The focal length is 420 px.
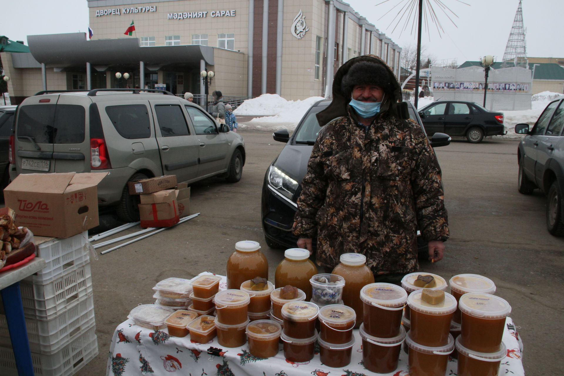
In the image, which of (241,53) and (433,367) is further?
(241,53)

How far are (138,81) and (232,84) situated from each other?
34.5ft

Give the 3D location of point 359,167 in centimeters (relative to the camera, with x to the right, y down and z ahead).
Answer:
(41, -11, 227)

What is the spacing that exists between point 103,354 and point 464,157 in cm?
1259

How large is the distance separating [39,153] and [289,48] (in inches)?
1352

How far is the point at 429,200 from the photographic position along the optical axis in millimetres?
2301

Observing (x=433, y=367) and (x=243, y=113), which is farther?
(x=243, y=113)

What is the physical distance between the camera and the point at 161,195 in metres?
5.83

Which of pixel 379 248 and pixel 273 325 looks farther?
pixel 379 248

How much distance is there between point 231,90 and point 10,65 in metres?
24.9

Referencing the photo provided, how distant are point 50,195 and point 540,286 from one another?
14.6 ft

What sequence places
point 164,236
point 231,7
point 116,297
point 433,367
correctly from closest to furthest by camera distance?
point 433,367
point 116,297
point 164,236
point 231,7

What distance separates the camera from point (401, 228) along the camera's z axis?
2301 mm

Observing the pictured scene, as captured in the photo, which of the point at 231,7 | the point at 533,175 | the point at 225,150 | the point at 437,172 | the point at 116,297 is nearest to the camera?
the point at 437,172

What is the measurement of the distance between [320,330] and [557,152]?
5.36 meters

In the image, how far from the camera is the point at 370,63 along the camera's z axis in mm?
2291

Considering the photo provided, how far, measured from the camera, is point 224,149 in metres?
8.28

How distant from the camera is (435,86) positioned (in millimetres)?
29359

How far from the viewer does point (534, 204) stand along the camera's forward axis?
758 cm

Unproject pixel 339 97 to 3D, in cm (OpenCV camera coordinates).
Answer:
(34, -53, 248)

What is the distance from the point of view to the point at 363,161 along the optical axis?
226cm

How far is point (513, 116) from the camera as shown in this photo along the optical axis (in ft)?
71.8

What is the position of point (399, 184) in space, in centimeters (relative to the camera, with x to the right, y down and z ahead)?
(63, -2, 226)
